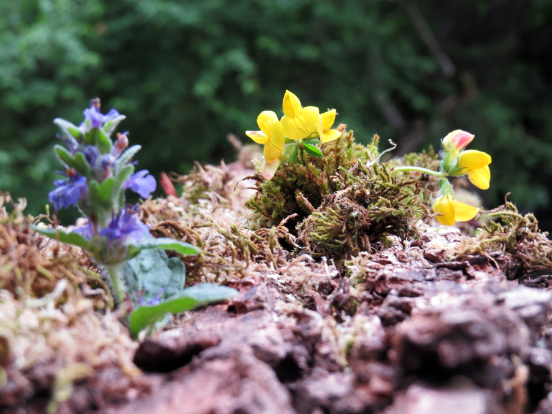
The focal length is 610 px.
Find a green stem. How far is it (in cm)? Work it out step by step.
Location: (419, 170)
Opposite edges: (394, 168), (444, 175)
Size in pixels = √((444 − 394)² + (175 − 168)²) = 50 px
Real size ≈ 1.4 cm
Depth = focal length × real size ÷ size in pixels = 610 × 1.4 ÷ 50 = 17.1 cm
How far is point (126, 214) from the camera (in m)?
0.14
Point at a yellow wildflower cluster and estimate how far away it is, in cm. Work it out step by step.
Location: (457, 168)
Opposite edges: (448, 225), (465, 132)
Size in pixels = √((465 − 448)² + (225 − 132)²) = 95 px
Real size ≈ 2.6 cm
Depth = focal length × real size ÷ size in pixels = 610 × 2.6 ÷ 95 = 16.7 cm
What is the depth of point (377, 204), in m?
0.17
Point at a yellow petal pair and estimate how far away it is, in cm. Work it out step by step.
Location: (268, 135)
Opposite edges: (264, 111), (273, 160)
Size in pixels = √((273 − 264)² + (160 − 111)²) = 50 px
Real size ≈ 1.4 cm
Depth = focal length × real size ÷ size in pixels = 610 × 1.4 ÷ 50 = 17.1 cm
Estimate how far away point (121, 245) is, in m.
0.14
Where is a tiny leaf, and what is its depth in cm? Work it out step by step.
Location: (178, 304)
Opposite edges: (130, 322), (232, 288)
Size in pixels = √((232 − 130)² + (322 − 288)²) = 108 px
Real size ≈ 2.3 cm
Depth = focal length × real size ÷ size in pixels = 610 × 2.3 ÷ 108 = 13.0 cm
